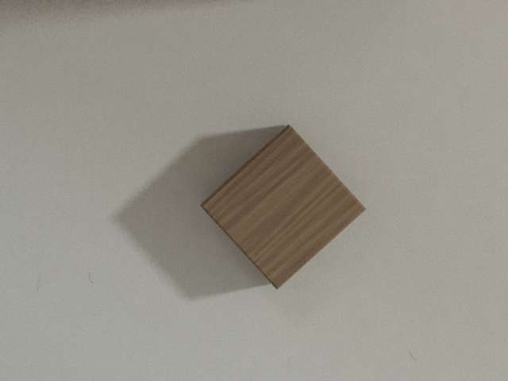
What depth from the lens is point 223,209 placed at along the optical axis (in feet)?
1.729

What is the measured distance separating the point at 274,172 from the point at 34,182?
0.313ft

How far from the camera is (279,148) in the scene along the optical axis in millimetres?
526

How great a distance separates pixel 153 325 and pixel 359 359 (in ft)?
0.267

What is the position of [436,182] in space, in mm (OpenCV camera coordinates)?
(71, -3, 550)

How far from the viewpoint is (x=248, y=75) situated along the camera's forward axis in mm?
548

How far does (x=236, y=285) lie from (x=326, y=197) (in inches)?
2.13

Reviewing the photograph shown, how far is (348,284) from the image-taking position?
552 mm

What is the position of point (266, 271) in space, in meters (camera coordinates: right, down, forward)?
(0.005, 0.030, 0.528)

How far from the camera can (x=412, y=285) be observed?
1.810 feet

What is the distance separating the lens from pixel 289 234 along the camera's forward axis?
1.730 feet

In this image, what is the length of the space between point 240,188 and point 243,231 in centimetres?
1.6

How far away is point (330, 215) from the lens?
527mm

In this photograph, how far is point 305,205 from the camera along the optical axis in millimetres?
527

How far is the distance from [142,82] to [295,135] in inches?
2.60

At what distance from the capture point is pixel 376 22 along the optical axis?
547mm

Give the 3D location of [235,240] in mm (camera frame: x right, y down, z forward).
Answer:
(-7, 18, 528)

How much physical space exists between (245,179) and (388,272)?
71mm
